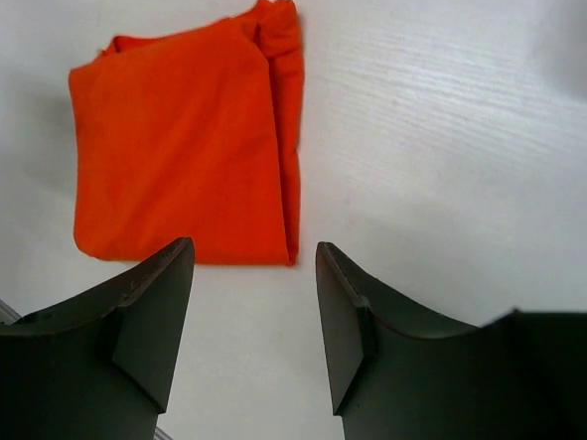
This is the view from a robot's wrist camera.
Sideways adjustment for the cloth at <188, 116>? left 6.4 cm
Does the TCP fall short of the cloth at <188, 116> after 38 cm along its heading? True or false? false
